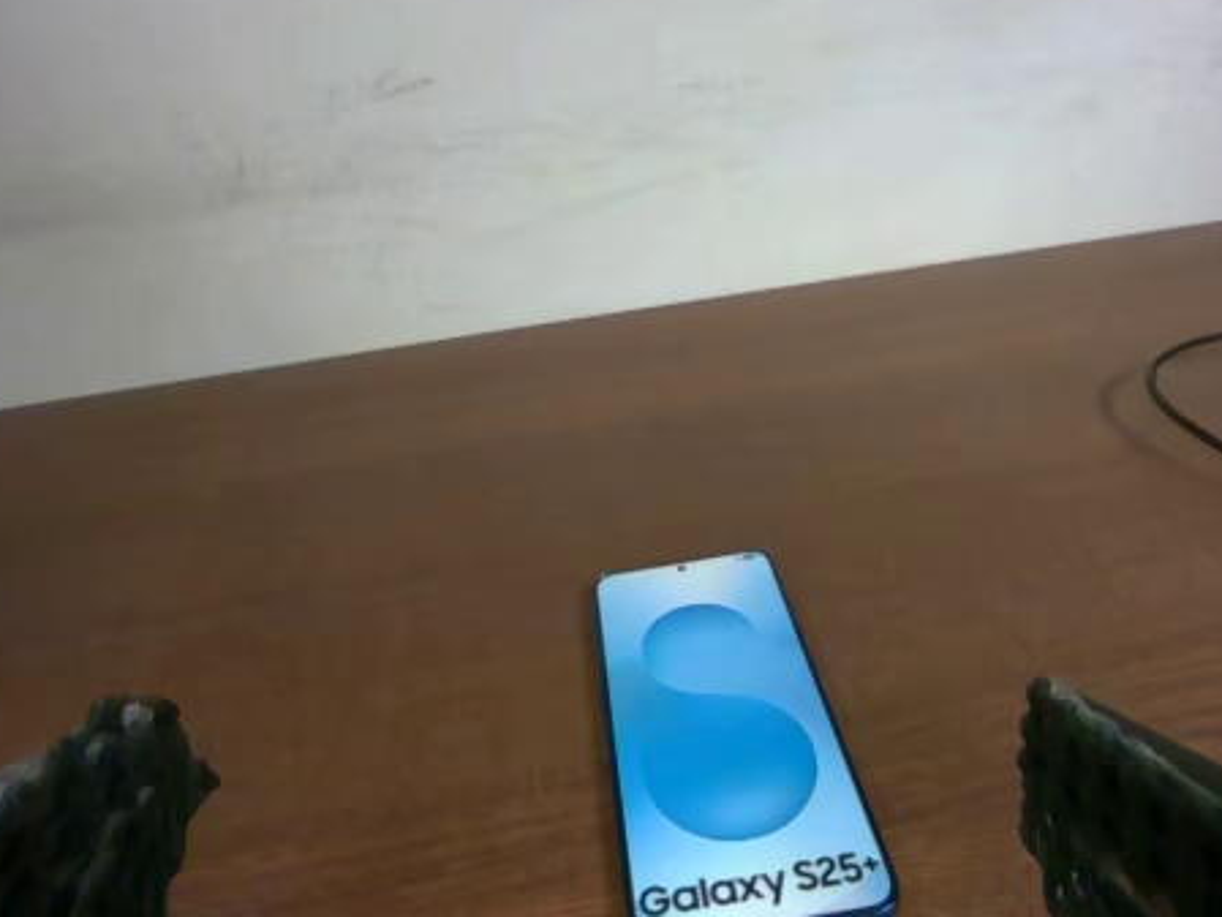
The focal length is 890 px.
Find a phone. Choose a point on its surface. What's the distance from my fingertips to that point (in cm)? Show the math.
Where the fingertips would meet: pixel (605, 742), depth ~ 9.5 cm
Phone: pixel (749, 831), depth ~ 26.8 cm
Ahead = object depth - fingertip depth = 26.8 - 9.5 = 17.3 cm
Right of the fingertips ~ 4.2 cm
Down from the fingertips ~ 8.9 cm
Distance = sqrt(ahead**2 + right**2 + down**2) = sqrt(17.3**2 + 4.2**2 + 8.9**2) = 19.9 cm
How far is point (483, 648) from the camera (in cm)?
35.9
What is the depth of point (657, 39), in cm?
55.2
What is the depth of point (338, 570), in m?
0.416
